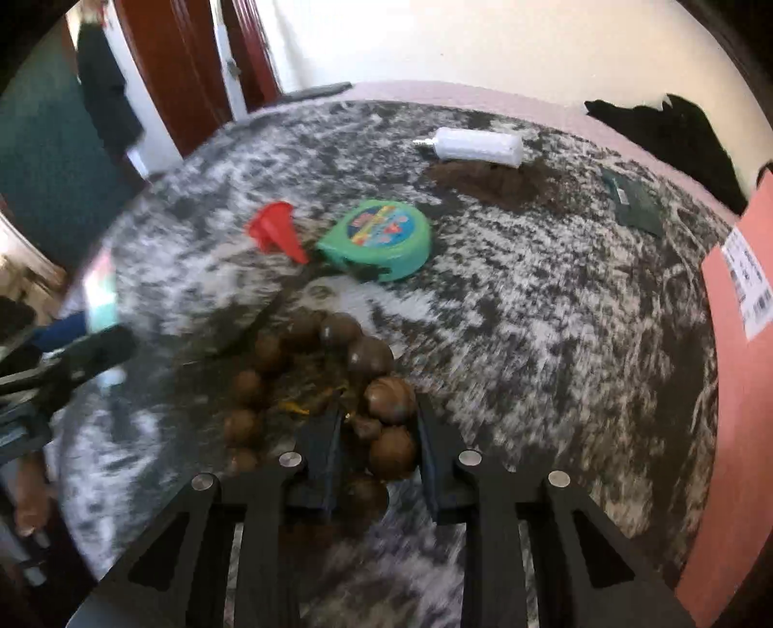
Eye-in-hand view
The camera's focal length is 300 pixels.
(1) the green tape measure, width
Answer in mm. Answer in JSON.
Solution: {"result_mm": 56}
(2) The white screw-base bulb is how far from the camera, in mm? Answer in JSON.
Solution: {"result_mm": 192}
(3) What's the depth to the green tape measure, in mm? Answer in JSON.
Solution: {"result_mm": 155}
